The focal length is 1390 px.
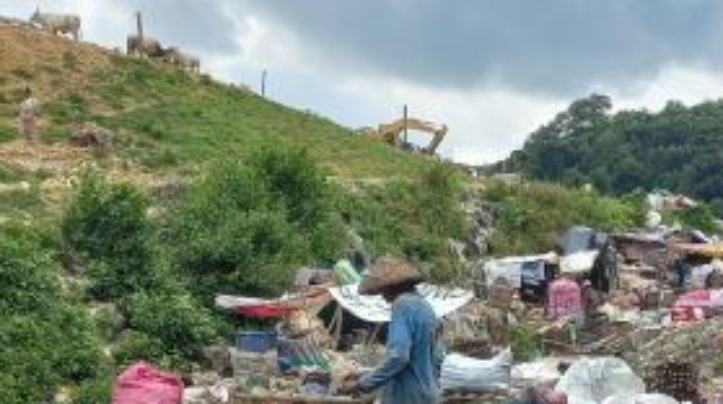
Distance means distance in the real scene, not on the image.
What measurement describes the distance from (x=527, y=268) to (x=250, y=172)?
19.9 feet

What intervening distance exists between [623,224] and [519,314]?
503 inches

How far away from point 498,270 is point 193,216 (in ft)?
23.7

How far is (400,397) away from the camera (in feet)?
19.8

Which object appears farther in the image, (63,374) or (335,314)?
(335,314)

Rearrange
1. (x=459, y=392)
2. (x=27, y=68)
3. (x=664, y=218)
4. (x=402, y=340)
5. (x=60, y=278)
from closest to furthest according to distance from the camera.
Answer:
(x=402, y=340) < (x=459, y=392) < (x=60, y=278) < (x=27, y=68) < (x=664, y=218)

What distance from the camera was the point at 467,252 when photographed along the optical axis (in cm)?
3048

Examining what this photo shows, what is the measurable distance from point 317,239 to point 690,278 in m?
10.6

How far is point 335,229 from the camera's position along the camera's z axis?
2475cm

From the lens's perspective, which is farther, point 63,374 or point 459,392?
point 63,374

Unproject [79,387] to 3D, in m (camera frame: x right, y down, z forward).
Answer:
(-2.95, 1.95, 14.70)

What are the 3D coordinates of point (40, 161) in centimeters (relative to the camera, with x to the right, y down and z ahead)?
(-584, -71, 2601)

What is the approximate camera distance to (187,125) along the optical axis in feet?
104

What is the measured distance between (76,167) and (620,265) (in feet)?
40.7

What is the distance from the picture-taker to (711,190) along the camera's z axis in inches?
3074

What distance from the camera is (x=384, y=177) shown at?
107ft

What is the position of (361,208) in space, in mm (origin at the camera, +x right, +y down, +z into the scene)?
(9, 140, 28699)

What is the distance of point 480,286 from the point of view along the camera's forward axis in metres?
26.6

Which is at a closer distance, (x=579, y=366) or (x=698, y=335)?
(x=579, y=366)

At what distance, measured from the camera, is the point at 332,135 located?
3765 centimetres

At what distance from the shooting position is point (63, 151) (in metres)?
27.2

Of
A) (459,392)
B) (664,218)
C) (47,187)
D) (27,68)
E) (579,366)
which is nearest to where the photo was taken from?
(579,366)

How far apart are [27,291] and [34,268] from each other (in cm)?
47
